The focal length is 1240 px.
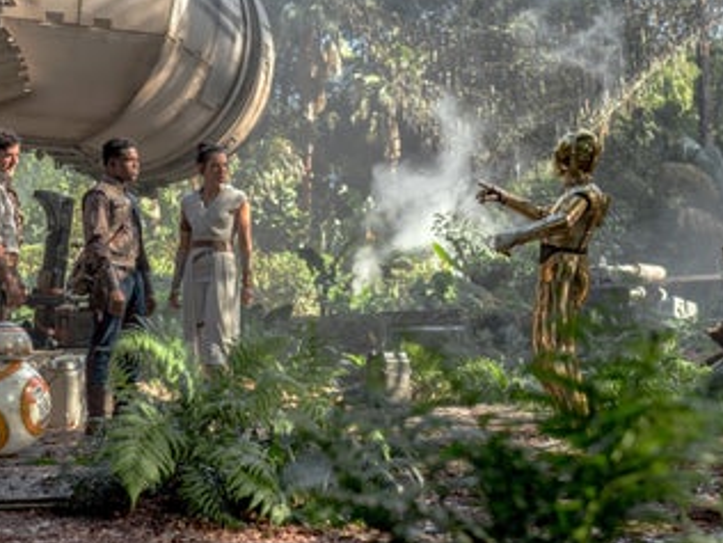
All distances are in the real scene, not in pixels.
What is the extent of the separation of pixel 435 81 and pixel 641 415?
34601 mm

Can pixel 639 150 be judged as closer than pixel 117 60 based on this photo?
No

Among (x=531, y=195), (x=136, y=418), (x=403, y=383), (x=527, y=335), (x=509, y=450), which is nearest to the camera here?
(x=509, y=450)

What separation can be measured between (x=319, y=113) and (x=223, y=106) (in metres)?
24.1

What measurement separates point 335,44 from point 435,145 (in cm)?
438

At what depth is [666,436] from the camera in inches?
85.7

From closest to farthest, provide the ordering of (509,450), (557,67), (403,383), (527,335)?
(509,450), (403,383), (527,335), (557,67)

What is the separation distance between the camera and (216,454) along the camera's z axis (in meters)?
5.25

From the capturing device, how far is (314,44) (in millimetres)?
37041

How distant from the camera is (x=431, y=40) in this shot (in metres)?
36.9

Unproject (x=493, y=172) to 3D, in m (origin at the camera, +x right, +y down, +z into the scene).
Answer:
(3.62, -2.75, 34.83)

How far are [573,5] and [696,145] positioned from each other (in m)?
6.50

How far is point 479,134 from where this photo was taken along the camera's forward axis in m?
35.5

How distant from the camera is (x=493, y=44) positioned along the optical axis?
3660cm

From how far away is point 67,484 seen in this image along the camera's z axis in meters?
5.66

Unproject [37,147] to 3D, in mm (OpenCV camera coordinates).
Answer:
(-3324, -1262, 12459)

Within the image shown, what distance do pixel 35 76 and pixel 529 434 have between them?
6629mm

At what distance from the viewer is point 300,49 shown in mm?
37289

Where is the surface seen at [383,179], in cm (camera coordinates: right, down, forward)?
(62, -269, 3646)

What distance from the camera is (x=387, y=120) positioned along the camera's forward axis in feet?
117

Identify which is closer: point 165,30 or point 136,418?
point 136,418

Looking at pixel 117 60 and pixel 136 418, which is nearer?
pixel 136 418

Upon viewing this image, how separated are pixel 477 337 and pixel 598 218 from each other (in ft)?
29.3
